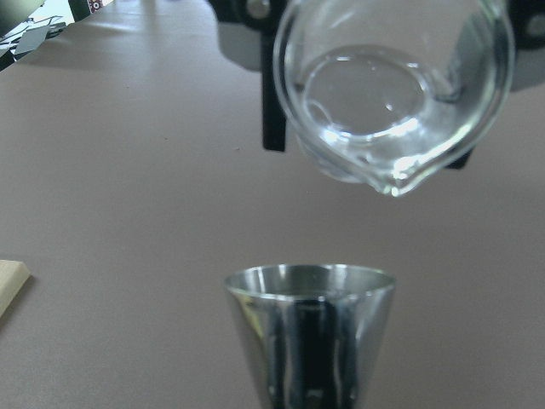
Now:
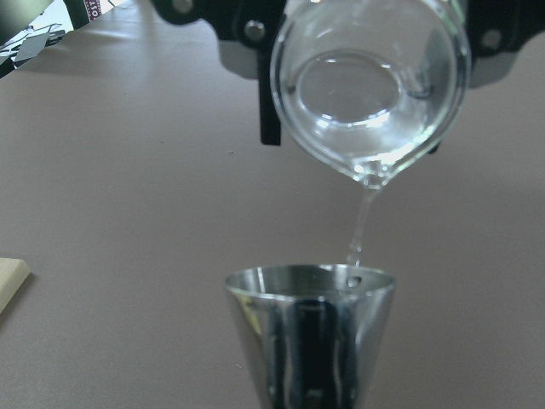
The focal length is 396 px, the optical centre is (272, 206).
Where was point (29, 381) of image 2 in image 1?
[29, 390]
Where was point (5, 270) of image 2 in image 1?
[4, 273]
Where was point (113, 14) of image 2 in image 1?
[115, 6]
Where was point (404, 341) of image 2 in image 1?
[421, 349]
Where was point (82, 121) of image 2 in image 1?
[83, 116]
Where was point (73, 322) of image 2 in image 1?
[75, 327]
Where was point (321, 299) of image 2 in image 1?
on the gripper
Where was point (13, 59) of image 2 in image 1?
[12, 51]
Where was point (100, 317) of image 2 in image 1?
[103, 322]
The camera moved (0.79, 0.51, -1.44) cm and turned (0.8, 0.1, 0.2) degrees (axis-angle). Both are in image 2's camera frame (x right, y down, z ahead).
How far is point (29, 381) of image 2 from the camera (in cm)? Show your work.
Match in image 1: (29, 390)
Lens distortion: small
With the camera's turn undone = (29, 390) rotated by (-0.8, -0.1, -0.2) degrees = (27, 398)
Parallax in y = 398 − 381 = 17 px
Pixels from centre = 398 − 206 = 192 px
Depth = (focal length × move down − pixels from centre × move ahead) / parallax = (396 × 0.51 − 192 × (-1.44)) / 17 = (201.96 − (-276.48)) / 17 = 478.44 / 17 = 28.1 cm
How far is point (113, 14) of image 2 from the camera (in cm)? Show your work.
Match in image 1: (115, 6)
Lens distortion: small
With the camera's turn undone = (115, 6) rotated by (-0.8, -0.1, -0.2) degrees = (115, 13)
Parallax in x = 115 − 113 = 2 px, too small to triangulate
Estimated depth ≈ 96.5 cm
